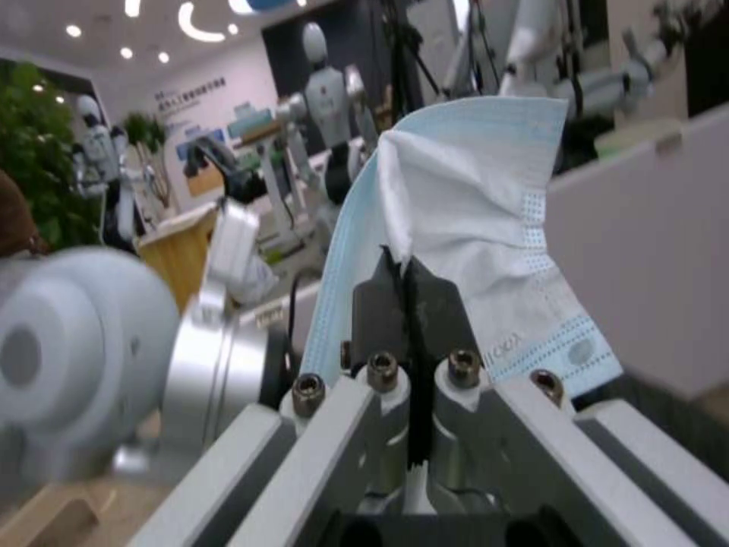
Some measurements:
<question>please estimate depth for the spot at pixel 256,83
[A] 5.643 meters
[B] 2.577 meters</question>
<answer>A</answer>
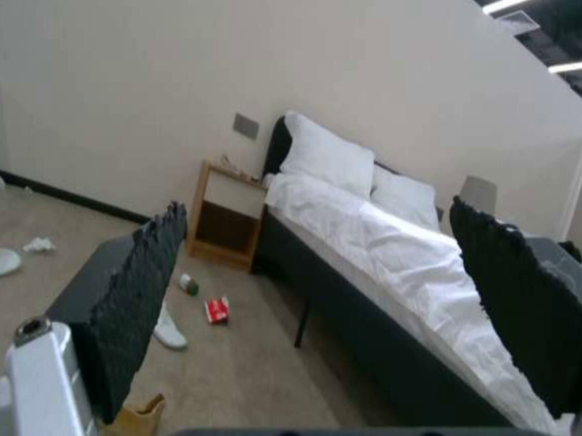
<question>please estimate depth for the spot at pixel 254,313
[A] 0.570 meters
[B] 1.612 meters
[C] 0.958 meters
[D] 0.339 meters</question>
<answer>B</answer>
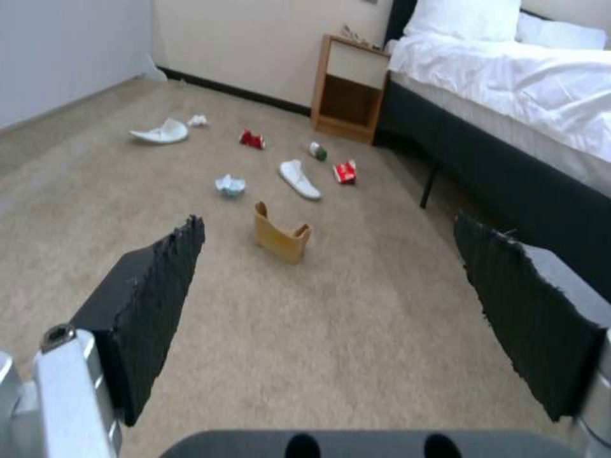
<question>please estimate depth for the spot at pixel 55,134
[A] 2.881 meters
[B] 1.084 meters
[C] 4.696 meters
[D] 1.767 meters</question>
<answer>B</answer>
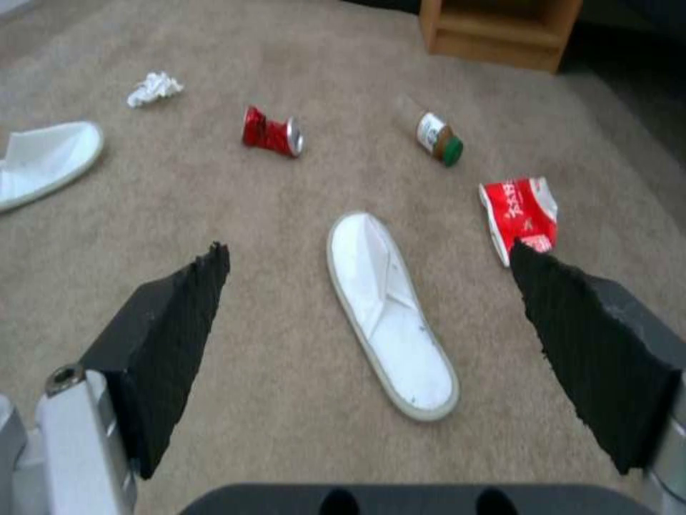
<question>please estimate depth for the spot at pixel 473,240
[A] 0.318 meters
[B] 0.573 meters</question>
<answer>B</answer>
